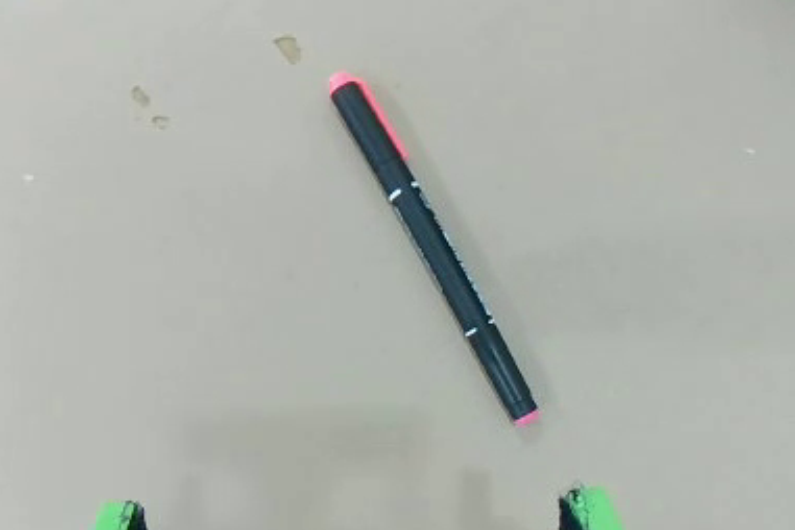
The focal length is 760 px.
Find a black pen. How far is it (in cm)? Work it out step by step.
Pixel: (432, 245)
Edge pixels: (338, 73), (532, 419)
Size in pixels = sqrt((532 - 338)^2 + (419 - 73)^2) = 397 px
True size ≈ 13.7 cm
Distance = focal length * true size / size in pixels = 760 * 13.7 / 397 = 26.2 cm
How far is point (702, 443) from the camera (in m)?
0.230
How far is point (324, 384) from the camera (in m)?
0.252
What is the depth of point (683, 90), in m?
0.243
